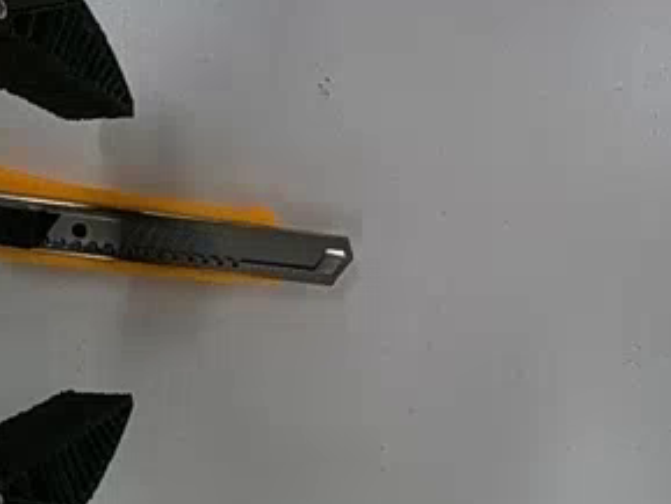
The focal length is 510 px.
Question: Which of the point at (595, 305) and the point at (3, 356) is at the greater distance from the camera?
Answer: point at (595, 305)

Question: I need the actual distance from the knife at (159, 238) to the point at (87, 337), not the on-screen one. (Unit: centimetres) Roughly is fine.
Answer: 5

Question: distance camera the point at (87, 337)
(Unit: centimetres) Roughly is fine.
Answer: 20

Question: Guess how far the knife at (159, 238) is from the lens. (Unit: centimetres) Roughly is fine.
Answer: 18

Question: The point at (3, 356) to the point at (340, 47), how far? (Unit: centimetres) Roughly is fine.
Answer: 18

